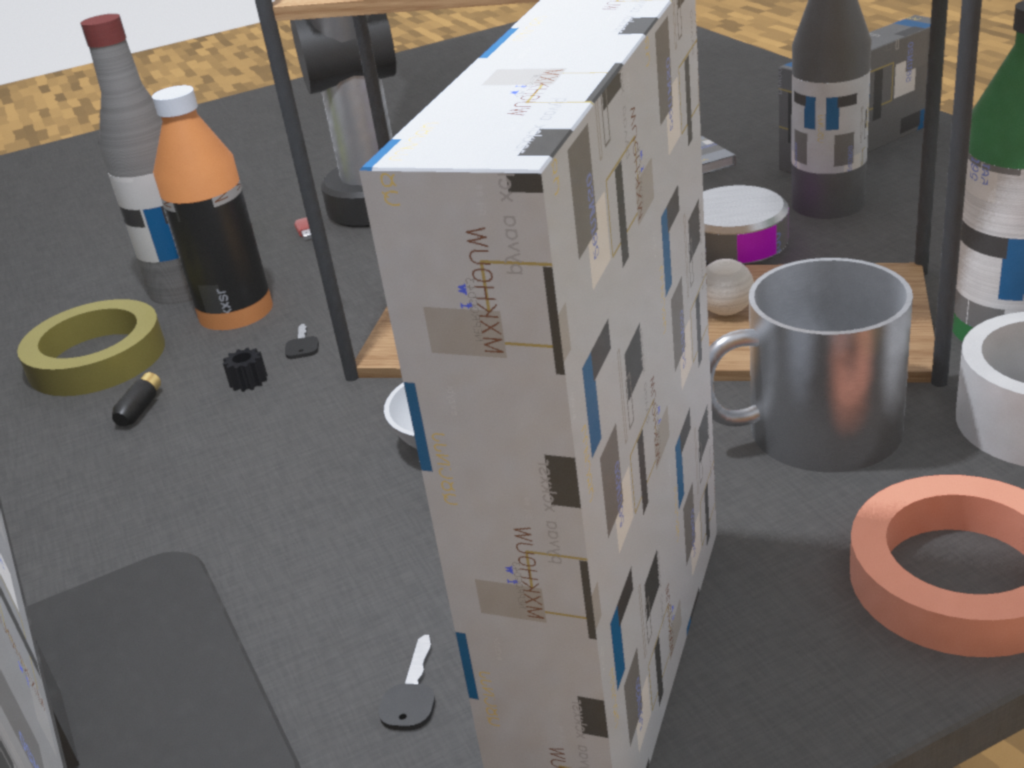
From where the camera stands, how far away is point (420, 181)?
334 millimetres

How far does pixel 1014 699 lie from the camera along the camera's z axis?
52.8 centimetres

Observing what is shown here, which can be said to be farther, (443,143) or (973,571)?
(973,571)

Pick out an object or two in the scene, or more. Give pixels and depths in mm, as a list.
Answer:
- key (302, 345): 880 mm

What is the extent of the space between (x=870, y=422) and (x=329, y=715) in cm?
33.9

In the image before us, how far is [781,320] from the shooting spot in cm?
71.7

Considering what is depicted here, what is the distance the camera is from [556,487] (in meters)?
0.381

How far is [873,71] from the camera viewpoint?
1.021m

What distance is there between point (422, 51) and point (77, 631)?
1.062m

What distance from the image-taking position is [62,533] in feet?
2.369

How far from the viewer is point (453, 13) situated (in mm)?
4793

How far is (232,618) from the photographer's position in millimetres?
636

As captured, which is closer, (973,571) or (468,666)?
(468,666)

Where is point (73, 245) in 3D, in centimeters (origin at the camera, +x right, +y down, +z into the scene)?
(-42.1, -13.3, 111.1)

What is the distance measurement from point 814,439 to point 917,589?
13.2 cm

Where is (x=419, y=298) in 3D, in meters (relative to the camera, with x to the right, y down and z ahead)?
(-0.029, -0.026, 0.357)

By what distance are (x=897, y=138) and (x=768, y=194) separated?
22.5 cm

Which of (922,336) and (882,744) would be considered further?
(922,336)
